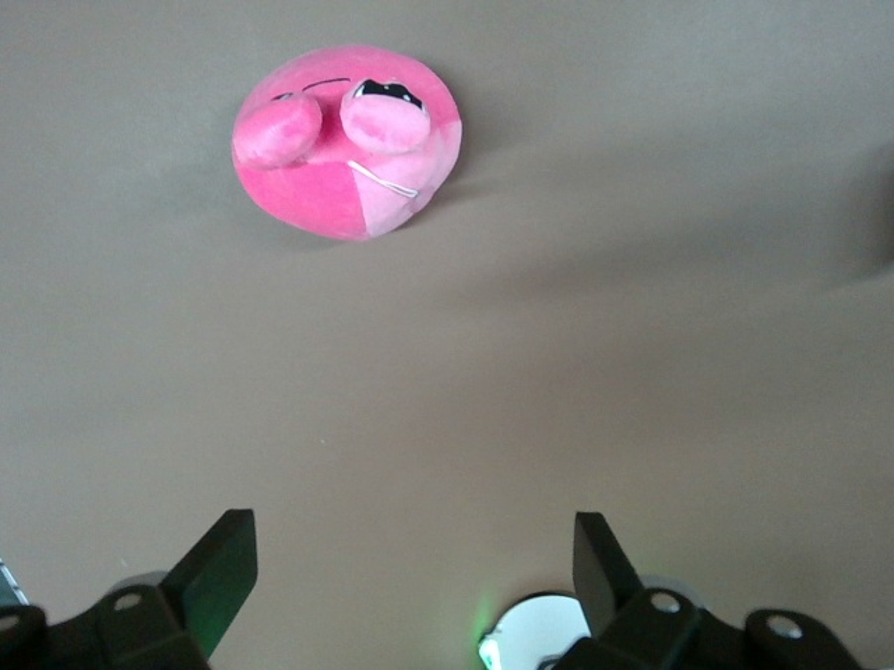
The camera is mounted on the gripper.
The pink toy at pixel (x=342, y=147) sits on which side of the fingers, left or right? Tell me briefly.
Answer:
Hmm, left.
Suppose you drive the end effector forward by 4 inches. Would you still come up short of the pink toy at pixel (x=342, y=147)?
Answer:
yes
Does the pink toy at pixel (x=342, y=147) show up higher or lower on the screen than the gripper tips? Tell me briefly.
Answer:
In the image, the pink toy at pixel (x=342, y=147) appears higher than the gripper tips.
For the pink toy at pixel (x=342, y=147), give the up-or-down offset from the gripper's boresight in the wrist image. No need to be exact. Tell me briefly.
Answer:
Estimate: 7 inches up.
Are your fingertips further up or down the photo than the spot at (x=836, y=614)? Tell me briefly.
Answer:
The fingertips are further up in the photo.
